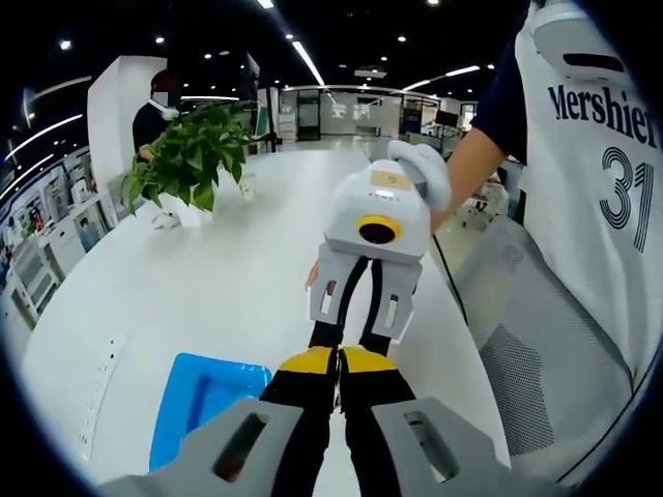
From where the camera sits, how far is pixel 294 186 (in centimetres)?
82.2

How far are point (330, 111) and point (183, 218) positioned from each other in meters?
6.47

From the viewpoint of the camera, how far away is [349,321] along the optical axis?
0.31 meters

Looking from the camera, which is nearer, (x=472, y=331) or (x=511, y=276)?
(x=511, y=276)

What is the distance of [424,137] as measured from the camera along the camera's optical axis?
4.44 m

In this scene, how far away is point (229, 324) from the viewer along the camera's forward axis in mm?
294

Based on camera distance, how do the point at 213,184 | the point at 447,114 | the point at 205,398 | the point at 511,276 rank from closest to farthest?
the point at 205,398, the point at 511,276, the point at 213,184, the point at 447,114

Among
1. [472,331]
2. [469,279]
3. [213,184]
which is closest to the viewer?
[472,331]

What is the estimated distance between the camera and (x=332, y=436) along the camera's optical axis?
17.2cm

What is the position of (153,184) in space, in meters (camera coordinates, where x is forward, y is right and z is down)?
(0.395, -0.463, -0.167)

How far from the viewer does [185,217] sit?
537 mm

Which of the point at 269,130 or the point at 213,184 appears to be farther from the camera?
the point at 269,130

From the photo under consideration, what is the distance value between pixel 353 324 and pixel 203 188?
46.6 cm

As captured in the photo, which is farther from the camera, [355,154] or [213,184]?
[355,154]

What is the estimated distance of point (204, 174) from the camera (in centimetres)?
44.7

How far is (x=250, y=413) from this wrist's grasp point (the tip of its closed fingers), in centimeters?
7.4

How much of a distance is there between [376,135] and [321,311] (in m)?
6.78

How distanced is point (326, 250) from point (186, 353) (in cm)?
20.6

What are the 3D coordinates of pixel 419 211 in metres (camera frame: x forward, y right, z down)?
(0.120, 0.048, -0.023)

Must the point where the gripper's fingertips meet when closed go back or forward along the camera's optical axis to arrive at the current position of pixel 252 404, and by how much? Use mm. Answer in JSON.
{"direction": "back", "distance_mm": 63}

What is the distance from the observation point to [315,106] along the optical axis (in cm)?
551.5

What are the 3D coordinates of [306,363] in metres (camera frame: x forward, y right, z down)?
(0.091, -0.014, 0.052)

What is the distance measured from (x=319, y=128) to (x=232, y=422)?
6.95m

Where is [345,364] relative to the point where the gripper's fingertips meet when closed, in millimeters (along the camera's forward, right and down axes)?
(-20, 1, -3)

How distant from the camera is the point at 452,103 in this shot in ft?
15.75

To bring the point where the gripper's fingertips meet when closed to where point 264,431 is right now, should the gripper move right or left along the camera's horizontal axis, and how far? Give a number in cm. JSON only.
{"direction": "left", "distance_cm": 2.3}

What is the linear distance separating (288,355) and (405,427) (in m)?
0.25
